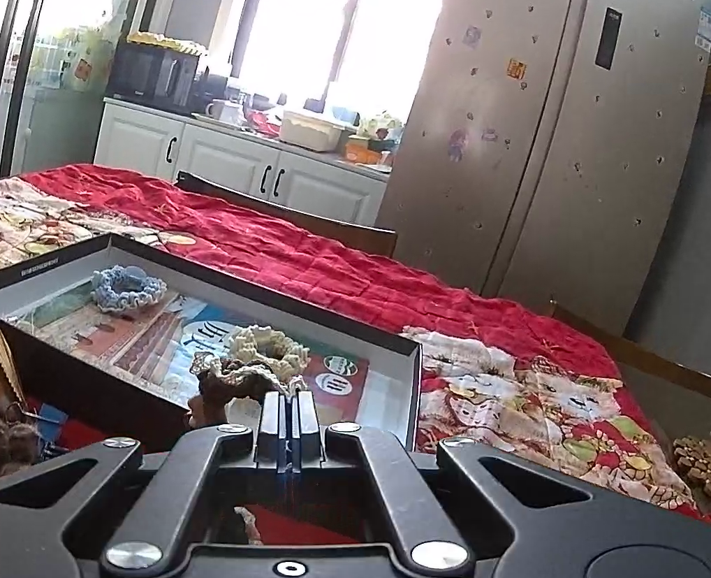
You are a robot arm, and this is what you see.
Give me the range from the camera to pixel (130, 25).
[A] 6.36m
[B] 3.73m
[C] 2.18m

C

Figure out whether pixel (442, 303) or pixel (410, 172) is nearer the camera.
[A] pixel (442, 303)
[B] pixel (410, 172)

A

what is distance of pixel (147, 141) to the camera
[A] 0.76m
[B] 2.09m
[C] 1.26m

B

depth of pixel (384, 77)
[A] 7.94m
[B] 4.25m
[C] 2.28m
[D] 14.82m

C

Is pixel (283, 477) or pixel (642, 300) the nearer one?
[A] pixel (642, 300)
[B] pixel (283, 477)

B

What's the distance between pixel (283, 477) and pixel (130, 25)?
[A] 5.37m
[B] 10.62m
[C] 2.72m

C

